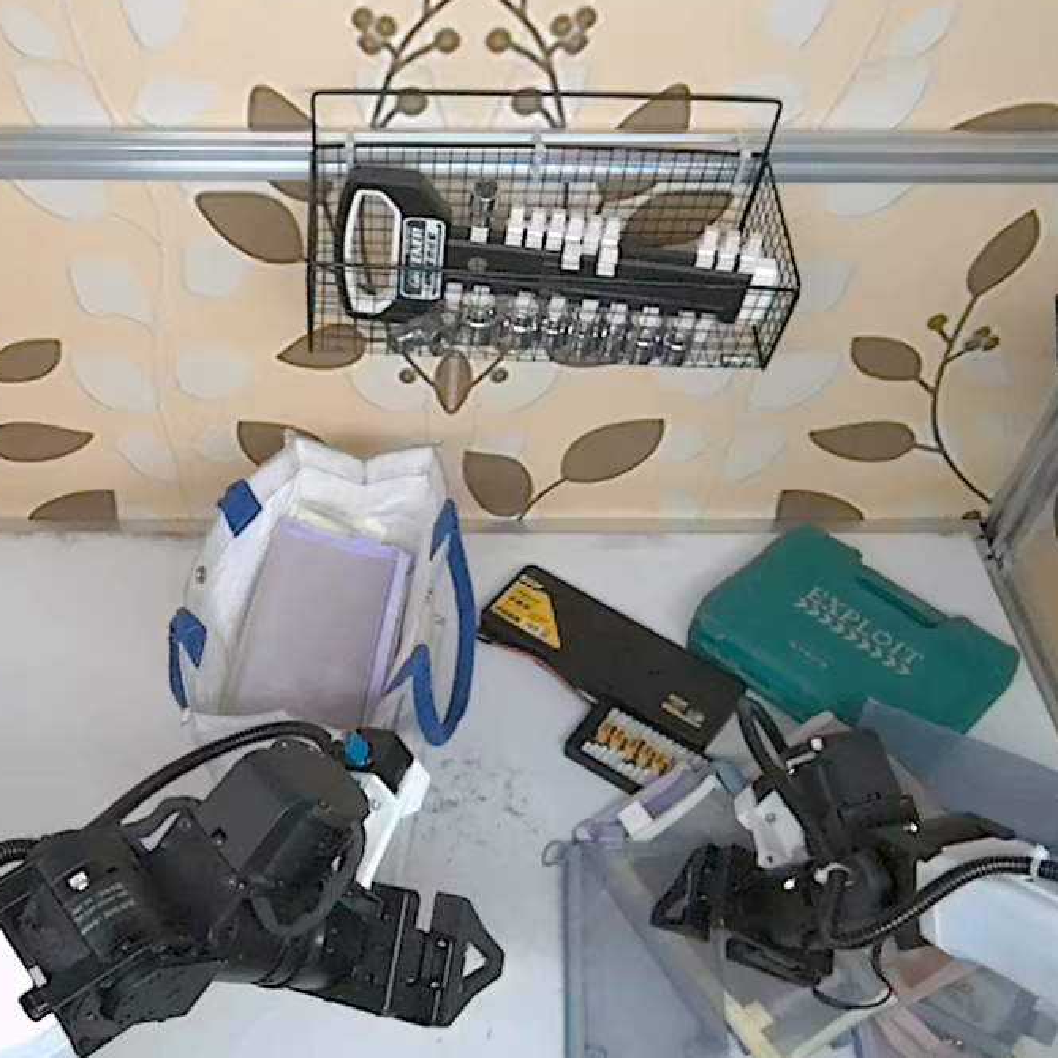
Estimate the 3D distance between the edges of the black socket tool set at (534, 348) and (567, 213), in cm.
10.5
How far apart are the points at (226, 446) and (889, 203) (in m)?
0.64
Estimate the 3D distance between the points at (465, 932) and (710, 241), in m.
0.53
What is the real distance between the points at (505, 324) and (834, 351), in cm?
38.6
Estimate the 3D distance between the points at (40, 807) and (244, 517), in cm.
40.7
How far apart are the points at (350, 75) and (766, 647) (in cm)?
61.0
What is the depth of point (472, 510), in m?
1.27
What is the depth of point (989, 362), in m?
1.10
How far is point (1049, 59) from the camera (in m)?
0.90
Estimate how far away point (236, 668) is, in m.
0.94
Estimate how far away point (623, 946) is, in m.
0.93
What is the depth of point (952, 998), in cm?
87.8
